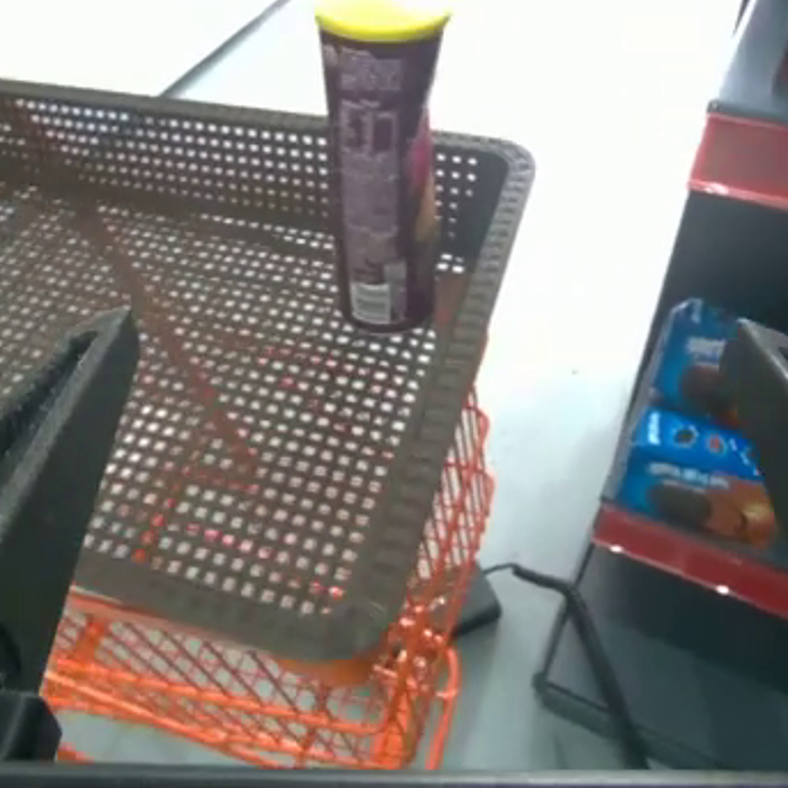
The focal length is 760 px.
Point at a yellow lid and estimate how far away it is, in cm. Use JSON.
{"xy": [361, 17], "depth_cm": 33.0}
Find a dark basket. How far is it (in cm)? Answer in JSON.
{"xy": [14, 205], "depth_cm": 59.7}
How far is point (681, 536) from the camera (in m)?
0.675
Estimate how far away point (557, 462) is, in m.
1.232
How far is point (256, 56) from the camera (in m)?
2.093
